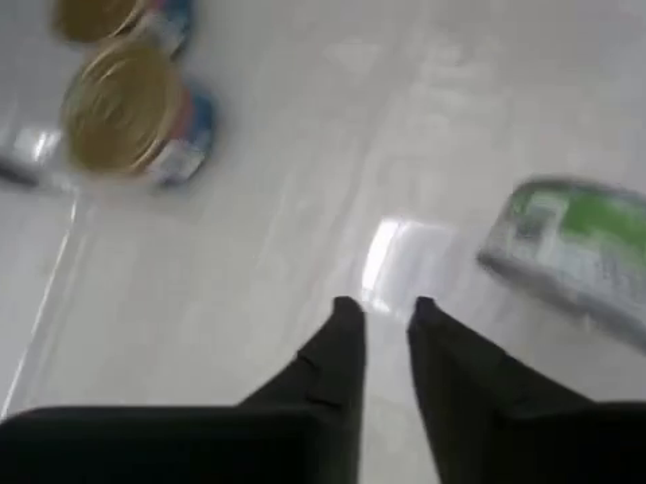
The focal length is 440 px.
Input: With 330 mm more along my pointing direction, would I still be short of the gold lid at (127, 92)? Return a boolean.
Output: false
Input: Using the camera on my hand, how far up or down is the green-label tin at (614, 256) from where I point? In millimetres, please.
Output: up: 11
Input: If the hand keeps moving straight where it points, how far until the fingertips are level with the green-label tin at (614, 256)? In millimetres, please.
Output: 19
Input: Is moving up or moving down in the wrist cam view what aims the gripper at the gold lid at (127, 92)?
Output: up
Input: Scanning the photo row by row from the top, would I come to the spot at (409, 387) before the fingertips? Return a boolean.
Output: false
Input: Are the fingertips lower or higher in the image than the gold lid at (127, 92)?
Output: lower
